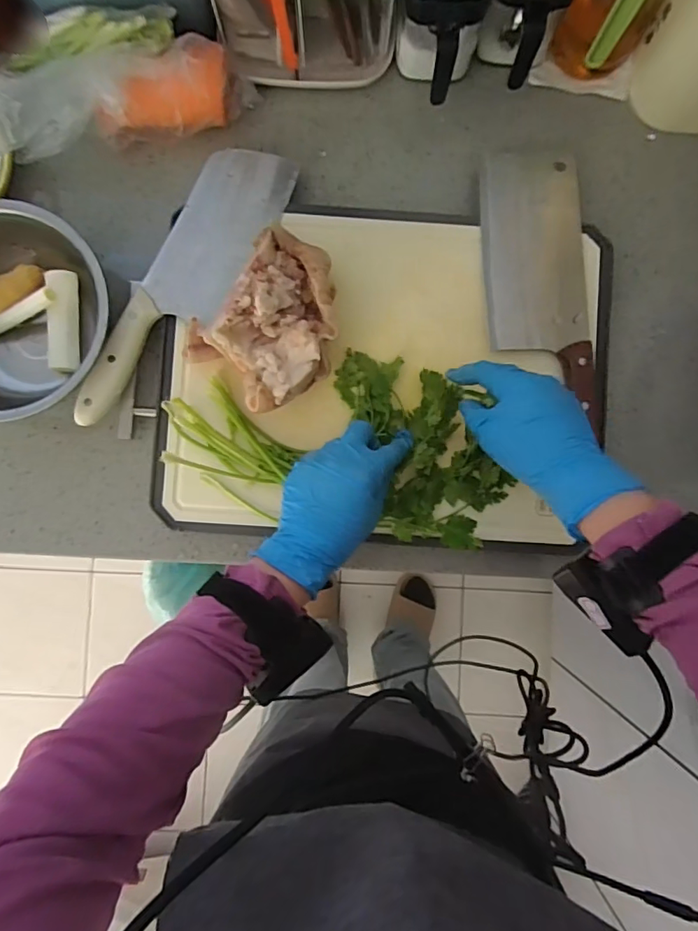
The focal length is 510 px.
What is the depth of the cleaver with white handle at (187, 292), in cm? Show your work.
Edge pixels: (249, 150), (91, 424)
Real span ~ 29.1 cm
Apparent span = sqrt((249 - 91)**2 + (424 - 150)**2) = 316 px
Distance = focal length * real span / apparent span = 510 * 29.1 / 316 = 47.0 cm
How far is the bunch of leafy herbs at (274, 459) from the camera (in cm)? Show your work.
Edge pixels: (163, 401), (483, 510)
Real span ~ 30.5 cm
Apparent span = sqrt((483 - 163)**2 + (510 - 401)**2) = 338 px
Distance = focal length * real span / apparent span = 510 * 30.5 / 338 = 46.0 cm
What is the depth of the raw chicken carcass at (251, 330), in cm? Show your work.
Edge pixels: (328, 255), (237, 372)
Real span ~ 12.6 cm
Apparent span = sqrt((328 - 237)**2 + (372 - 255)**2) = 148 px
Distance = focal length * real span / apparent span = 510 * 12.6 / 148 = 43.4 cm
